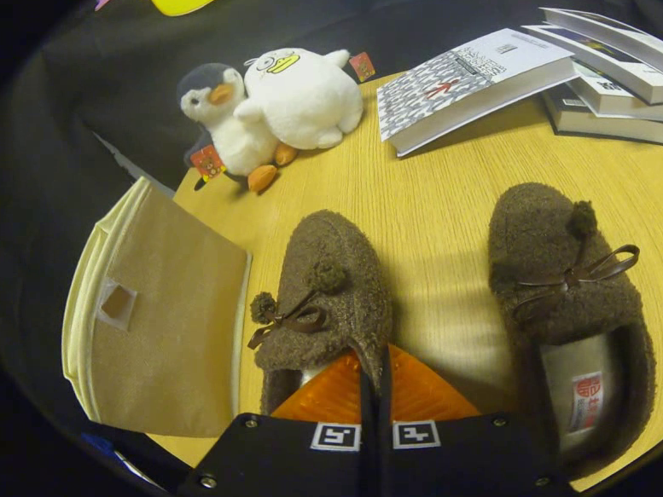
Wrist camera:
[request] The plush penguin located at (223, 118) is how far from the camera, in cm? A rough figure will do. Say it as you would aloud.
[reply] Thirty-four centimetres.
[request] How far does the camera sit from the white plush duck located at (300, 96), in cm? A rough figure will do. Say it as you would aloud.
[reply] Thirty-two centimetres.
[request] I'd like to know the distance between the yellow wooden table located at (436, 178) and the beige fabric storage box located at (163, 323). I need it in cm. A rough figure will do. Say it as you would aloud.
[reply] Thirty-one centimetres.
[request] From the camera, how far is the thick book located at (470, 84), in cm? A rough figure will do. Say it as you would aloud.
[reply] Twenty-two centimetres.
